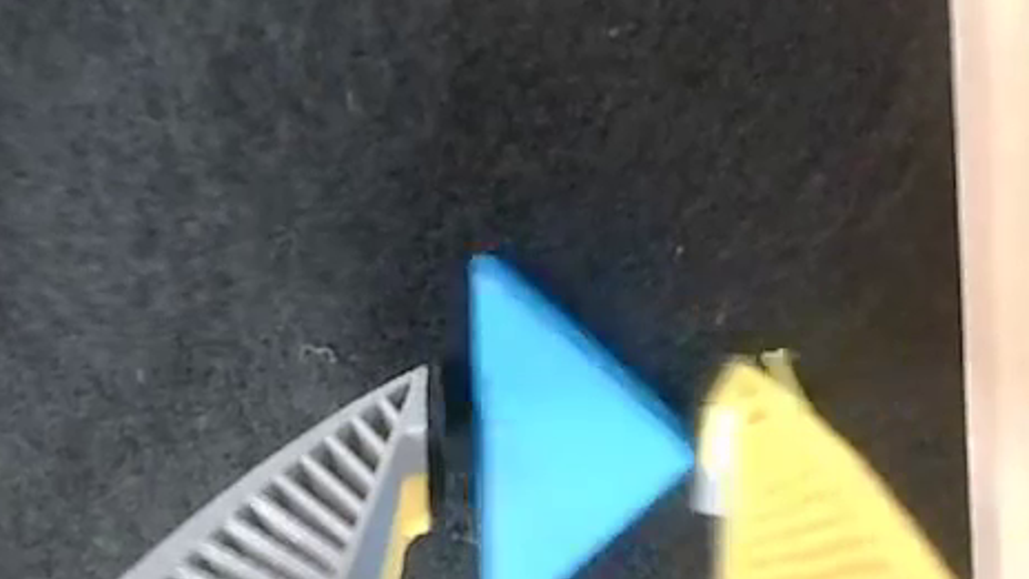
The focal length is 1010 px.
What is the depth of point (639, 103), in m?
0.108
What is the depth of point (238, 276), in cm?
11.7
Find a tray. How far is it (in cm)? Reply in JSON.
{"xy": [1007, 174], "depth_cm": 10.4}
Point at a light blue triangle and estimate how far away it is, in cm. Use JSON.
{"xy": [559, 440], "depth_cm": 11.3}
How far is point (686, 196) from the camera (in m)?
0.111
